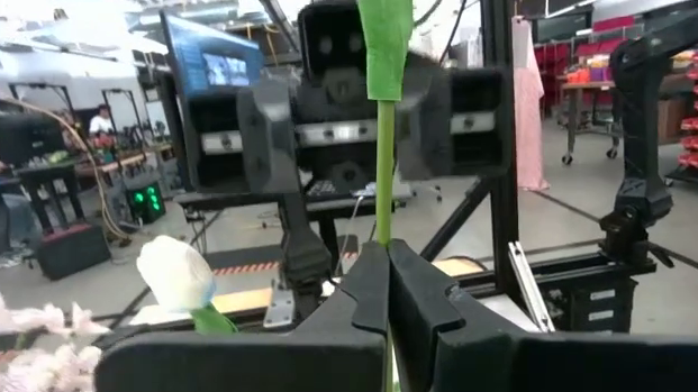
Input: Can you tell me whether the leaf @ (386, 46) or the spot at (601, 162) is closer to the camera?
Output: The leaf @ (386, 46).
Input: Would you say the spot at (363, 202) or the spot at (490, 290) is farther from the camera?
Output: That would be the spot at (363, 202).
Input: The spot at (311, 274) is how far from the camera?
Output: The spot at (311, 274) sits about 62 centimeters away.
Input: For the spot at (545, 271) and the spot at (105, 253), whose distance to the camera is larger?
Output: I think the spot at (105, 253).
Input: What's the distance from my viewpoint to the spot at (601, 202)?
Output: 328 centimeters, roughly.
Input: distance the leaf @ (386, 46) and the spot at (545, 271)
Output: It's about 73 centimeters.
